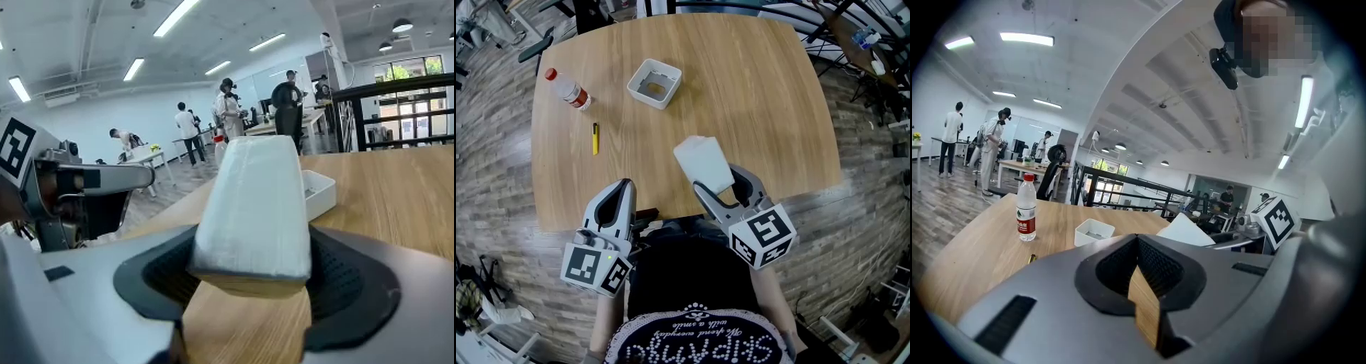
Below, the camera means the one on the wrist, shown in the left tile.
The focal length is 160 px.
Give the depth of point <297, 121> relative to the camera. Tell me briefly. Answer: 111 cm or so.
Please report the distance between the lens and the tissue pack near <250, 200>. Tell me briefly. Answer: The camera is 9 cm from the tissue pack near <250, 200>.
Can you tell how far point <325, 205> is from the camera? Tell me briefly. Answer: Close to 36 cm.
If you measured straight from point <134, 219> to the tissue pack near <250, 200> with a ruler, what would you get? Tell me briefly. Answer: I'd say 291 cm.
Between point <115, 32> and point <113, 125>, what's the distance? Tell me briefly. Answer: Approximately 261 cm.
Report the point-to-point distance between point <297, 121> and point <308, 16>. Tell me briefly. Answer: Roughly 460 cm.
